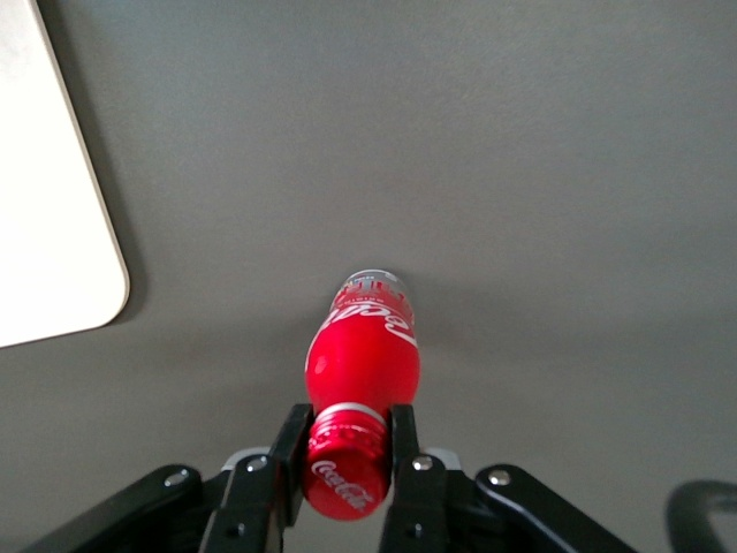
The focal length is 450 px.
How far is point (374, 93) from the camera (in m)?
0.283
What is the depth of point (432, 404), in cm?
32.5
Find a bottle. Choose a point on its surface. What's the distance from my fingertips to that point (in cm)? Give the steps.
Where the fingertips would meet: at (345, 429), depth: about 15.5 cm
Bottle: at (362, 368), depth: about 16.1 cm
Forward = object depth - fingertip depth = 16.1 - 15.5 = 0.6 cm
Right of the fingertips: about 0.6 cm
Down from the fingertips: about -2.0 cm
Distance = sqrt(forward^2 + right^2 + down^2) = sqrt(0.6^2 + 0.6^2 + (-2.0)^2) = 2.2 cm
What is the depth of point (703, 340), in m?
0.310
